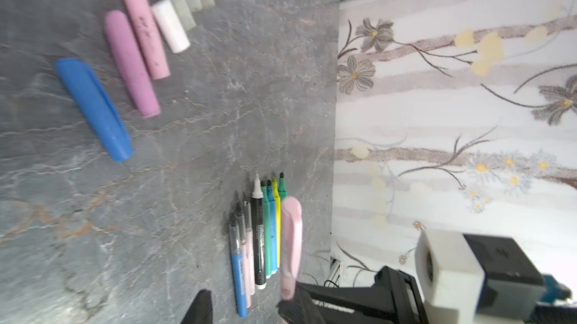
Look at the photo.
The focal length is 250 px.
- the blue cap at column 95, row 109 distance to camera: 13.9 centimetres
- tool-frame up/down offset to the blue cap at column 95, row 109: Up by 4.8 centimetres
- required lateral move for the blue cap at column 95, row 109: Left
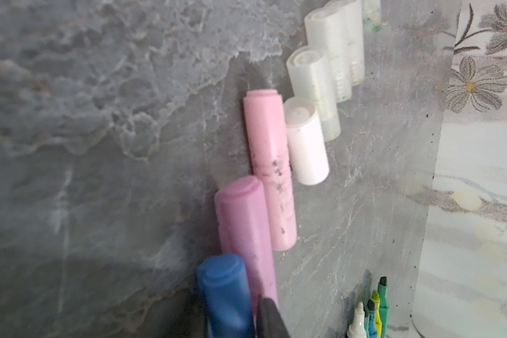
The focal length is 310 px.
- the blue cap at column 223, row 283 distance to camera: 8.6 centimetres
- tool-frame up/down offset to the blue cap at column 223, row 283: Up by 1.5 centimetres
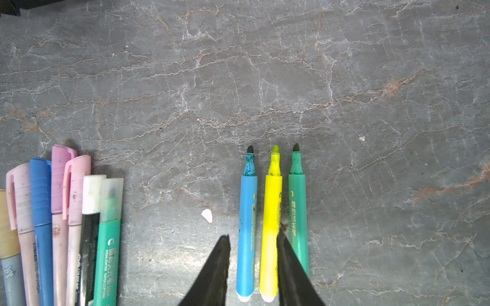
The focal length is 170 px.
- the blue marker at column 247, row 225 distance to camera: 14.7 centimetres
